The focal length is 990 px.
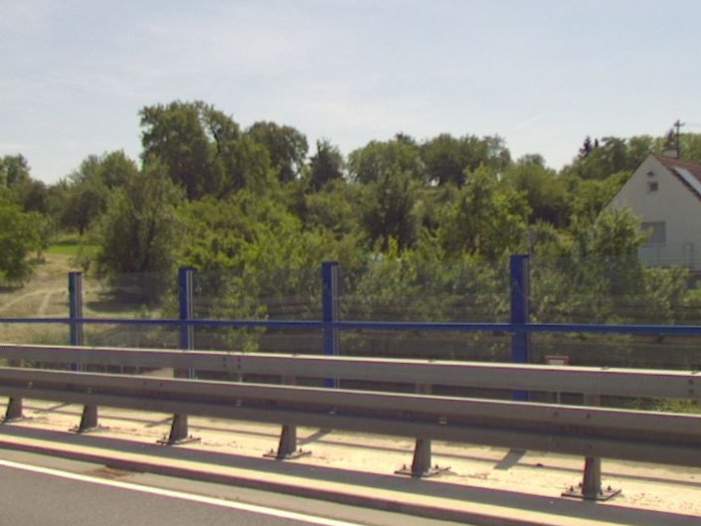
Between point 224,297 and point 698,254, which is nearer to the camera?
point 224,297

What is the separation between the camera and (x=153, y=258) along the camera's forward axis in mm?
54529

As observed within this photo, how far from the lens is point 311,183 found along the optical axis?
256 ft

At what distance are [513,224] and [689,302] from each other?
8178 millimetres

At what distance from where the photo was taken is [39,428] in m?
11.2

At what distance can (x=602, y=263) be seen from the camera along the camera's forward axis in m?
37.3

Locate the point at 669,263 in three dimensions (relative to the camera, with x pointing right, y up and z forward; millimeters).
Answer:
(14568, -63, 47179)

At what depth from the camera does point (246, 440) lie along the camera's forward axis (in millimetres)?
9666

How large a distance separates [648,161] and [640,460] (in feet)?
146

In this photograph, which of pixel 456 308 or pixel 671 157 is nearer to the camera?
pixel 456 308

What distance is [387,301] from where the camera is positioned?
30.8 m

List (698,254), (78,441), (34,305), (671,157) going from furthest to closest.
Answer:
(34,305), (671,157), (698,254), (78,441)

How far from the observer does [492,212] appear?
35.8 meters

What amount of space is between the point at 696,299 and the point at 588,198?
40.5 metres

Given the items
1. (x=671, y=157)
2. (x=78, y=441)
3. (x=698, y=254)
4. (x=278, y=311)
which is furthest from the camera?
(x=671, y=157)

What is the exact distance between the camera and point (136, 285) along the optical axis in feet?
182

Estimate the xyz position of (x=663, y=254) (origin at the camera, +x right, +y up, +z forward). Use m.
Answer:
(14.74, 0.37, 48.59)

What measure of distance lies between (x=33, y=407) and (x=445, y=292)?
23.9m

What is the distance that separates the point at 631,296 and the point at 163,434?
30410 mm

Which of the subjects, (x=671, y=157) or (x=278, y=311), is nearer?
(x=278, y=311)

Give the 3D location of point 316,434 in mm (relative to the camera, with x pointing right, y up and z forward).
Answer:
(-270, -1300, 7731)

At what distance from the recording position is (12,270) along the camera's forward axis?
68.6 metres

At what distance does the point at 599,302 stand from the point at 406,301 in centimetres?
774
